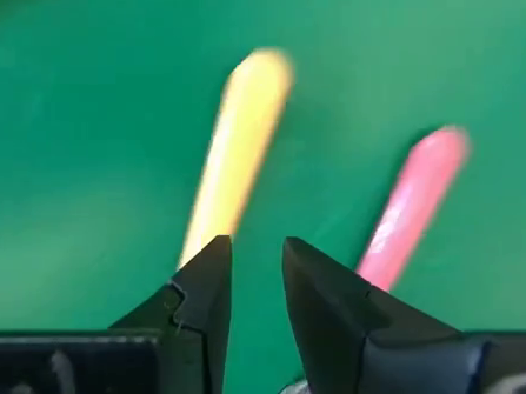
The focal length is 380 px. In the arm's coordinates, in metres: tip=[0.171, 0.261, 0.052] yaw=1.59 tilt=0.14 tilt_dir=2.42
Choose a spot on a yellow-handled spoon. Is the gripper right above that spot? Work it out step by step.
Yellow-handled spoon: pixel (235, 147)
Spot straight below the gripper: (233, 195)
Offset right in the image ≈ 0.000 m
Offset up in the image ≈ 0.021 m
Image right, in the arm's axes = (cos(yaw), sin(yaw)) = (cos(1.59), sin(1.59)) = (-0.019, 1.000)
Image up, in the arm's axes = (-sin(yaw), cos(yaw)) = (-1.000, -0.019)
Move = offset right * image right + offset up * image up = 0.000 * (-0.019, 1.000) + 0.021 * (-1.000, -0.019) = (-0.021, 0.000) m
Goal = tip + move = (0.171, 0.261) + (-0.021, 0.000) = (0.150, 0.261) m
Distance to move = sqrt((-0.021)^2 + 0.000^2) = 0.021 m
Lined up (within 0.02 m)? 0.021 >= 0.02, so no
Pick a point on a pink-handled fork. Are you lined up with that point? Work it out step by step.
Pink-handled fork: pixel (414, 200)
Spot straight below the gripper: (233, 195)
Offset right in the image ≈ 0.083 m
Offset up in the image ≈ -0.005 m
Image right, in the arm's axes = (cos(yaw), sin(yaw)) = (cos(1.59), sin(1.59)) = (-0.019, 1.000)
Image up, in the arm's axes = (-sin(yaw), cos(yaw)) = (-1.000, -0.019)
Move = offset right * image right + offset up * image up = 0.083 * (-0.019, 1.000) + (-0.005) * (-1.000, -0.019) = (0.003, 0.083) m
Goal = tip + move = (0.171, 0.261) + (0.003, 0.083) = (0.174, 0.344) m
Distance to move = sqrt(0.003^2 + 0.083^2) = 0.083 m
Lined up (within 0.02 m)? 0.083 >= 0.02, so no
